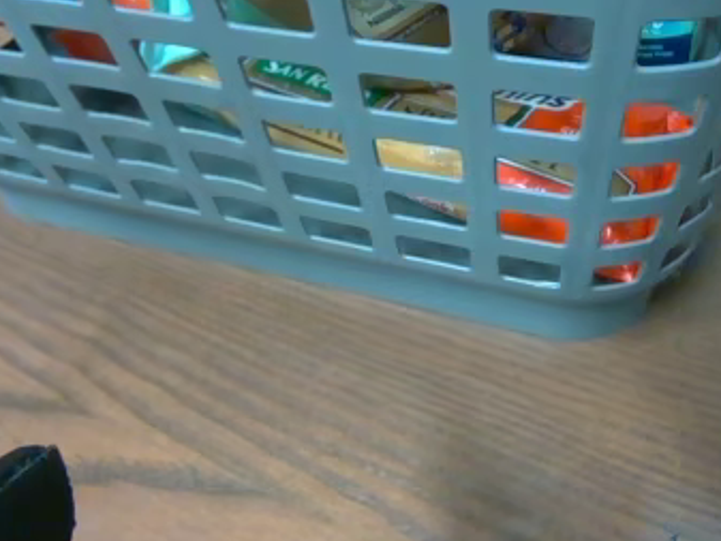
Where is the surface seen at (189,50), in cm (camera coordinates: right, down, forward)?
(-5.3, -6.9, 22.7)

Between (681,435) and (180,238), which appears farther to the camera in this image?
(180,238)

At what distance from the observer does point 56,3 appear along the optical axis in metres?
0.22

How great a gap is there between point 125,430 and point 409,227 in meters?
0.13

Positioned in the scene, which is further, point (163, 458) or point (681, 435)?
point (163, 458)

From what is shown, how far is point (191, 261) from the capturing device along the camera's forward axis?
333 mm

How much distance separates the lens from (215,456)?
262 millimetres

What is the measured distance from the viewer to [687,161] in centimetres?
18.0

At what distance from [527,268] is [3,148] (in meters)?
0.22

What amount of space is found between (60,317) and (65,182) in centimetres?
5.8

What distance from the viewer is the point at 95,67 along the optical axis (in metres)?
0.24

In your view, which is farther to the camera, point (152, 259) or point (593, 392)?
point (152, 259)

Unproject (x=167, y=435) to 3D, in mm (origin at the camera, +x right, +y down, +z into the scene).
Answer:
(-70, 61, 272)

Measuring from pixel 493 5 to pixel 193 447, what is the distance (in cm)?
19.1

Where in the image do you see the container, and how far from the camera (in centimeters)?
(540, 313), 25.9 centimeters

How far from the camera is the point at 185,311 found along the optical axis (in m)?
0.31

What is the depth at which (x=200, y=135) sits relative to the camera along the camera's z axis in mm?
245

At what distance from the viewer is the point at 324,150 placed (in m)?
0.24
